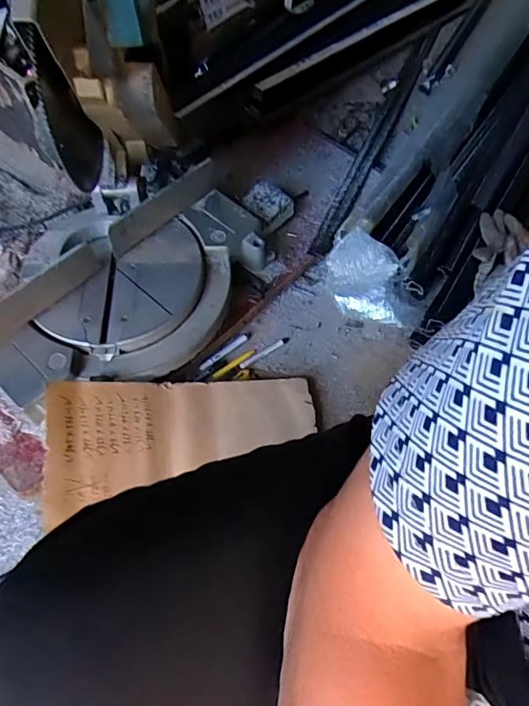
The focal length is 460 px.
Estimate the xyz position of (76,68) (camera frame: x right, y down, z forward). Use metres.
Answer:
(-0.221, -0.335, 0.546)

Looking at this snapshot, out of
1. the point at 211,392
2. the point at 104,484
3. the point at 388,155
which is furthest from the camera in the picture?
the point at 388,155

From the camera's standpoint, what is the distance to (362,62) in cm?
110.8

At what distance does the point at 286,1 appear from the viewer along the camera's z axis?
110.4 cm

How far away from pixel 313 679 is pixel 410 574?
6.2 cm

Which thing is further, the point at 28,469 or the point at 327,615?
the point at 28,469

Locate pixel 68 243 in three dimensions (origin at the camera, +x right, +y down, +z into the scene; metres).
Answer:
(-0.305, -0.170, 0.722)

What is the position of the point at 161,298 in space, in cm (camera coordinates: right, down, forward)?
(-15.7, -8.3, 71.0)

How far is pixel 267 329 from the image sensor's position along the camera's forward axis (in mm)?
815

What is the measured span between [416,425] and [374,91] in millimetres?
1160

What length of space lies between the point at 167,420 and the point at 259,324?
24.3cm

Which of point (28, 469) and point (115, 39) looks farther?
point (28, 469)

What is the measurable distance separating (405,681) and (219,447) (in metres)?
0.532

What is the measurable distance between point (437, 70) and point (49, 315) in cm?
109.1

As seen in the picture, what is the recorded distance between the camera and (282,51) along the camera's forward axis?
1.023m

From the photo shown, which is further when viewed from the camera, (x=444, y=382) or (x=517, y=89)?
(x=517, y=89)

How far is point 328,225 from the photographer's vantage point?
0.878 metres

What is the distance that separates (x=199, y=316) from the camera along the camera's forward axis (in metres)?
0.730

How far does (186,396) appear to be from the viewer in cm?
69.6

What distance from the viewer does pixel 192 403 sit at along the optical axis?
69.7 centimetres

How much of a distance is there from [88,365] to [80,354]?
0.020 meters

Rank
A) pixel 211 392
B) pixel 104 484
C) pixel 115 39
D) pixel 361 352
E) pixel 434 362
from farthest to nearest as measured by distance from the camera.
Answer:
1. pixel 361 352
2. pixel 211 392
3. pixel 104 484
4. pixel 115 39
5. pixel 434 362

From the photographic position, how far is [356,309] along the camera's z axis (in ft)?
2.701
